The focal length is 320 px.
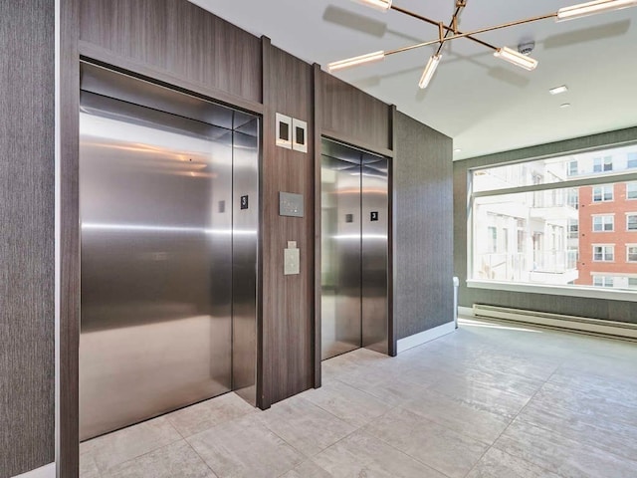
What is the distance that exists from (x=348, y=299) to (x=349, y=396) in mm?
1488

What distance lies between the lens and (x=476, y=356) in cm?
409

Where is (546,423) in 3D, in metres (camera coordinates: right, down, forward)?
(1.82, 1.47, 2.52)

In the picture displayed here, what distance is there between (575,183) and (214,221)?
6085mm

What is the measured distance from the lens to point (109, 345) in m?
2.42

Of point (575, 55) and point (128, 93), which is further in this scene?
point (575, 55)

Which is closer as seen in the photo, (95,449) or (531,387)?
(95,449)

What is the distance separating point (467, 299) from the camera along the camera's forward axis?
260 inches

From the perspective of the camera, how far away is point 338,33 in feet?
8.66

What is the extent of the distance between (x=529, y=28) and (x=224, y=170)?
112 inches

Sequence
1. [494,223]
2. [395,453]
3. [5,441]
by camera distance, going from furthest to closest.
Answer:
[494,223], [395,453], [5,441]

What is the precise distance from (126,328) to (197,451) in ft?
3.52

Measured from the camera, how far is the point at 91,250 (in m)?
2.35

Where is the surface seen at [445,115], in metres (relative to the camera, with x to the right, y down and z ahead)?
(1.74, -1.70, 4.34)

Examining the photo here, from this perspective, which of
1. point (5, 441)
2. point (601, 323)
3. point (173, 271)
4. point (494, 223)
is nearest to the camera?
point (5, 441)

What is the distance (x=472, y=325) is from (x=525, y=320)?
0.97m

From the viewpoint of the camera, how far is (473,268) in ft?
21.9

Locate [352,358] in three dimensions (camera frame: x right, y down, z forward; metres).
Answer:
(0.43, 1.51, 4.00)

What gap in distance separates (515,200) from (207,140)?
596 cm

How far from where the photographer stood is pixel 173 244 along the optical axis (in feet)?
9.07

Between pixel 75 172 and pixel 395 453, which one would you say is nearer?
pixel 75 172

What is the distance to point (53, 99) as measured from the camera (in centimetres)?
183

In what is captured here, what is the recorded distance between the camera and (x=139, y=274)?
2578mm
